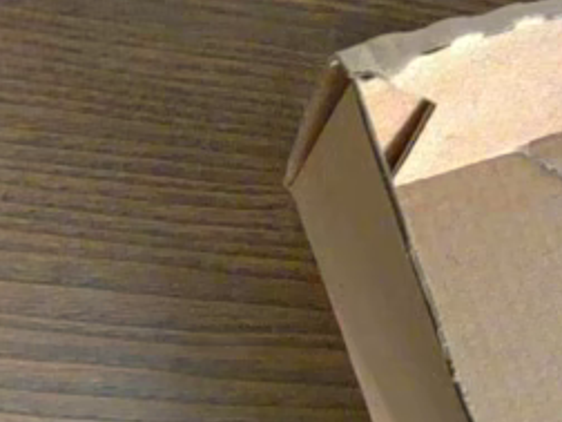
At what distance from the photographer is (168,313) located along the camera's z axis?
0.557ft

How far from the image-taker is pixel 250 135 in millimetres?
171

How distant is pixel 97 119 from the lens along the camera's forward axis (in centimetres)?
15.9

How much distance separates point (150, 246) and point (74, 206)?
0.065ft

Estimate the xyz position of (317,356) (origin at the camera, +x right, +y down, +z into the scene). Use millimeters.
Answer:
(9, 37, 184)

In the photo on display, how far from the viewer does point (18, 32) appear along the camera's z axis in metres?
0.152

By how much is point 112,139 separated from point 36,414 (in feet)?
0.218

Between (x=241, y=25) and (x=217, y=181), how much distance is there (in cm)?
3.6

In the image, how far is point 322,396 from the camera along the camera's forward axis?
186 mm

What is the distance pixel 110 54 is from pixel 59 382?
2.98 inches

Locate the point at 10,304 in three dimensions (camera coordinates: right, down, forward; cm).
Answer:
(-6.1, 2.1, 15.7)

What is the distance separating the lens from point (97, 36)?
15.7 centimetres

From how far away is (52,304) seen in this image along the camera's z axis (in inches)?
6.32

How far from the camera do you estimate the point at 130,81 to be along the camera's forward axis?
16.1cm

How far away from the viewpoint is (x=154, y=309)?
0.553 feet

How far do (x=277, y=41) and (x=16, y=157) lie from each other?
65mm

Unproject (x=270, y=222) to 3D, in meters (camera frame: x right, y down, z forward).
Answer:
(-0.003, 0.003, 0.175)
